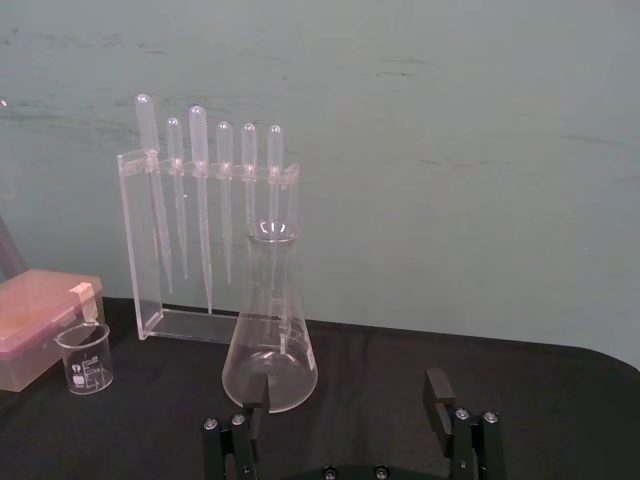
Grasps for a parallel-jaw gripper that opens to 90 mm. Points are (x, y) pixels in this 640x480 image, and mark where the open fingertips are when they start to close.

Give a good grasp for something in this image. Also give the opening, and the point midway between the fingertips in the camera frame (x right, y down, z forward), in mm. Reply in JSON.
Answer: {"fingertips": [[46, 373], [125, 350]], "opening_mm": 61, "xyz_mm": [-207, 101, 343]}

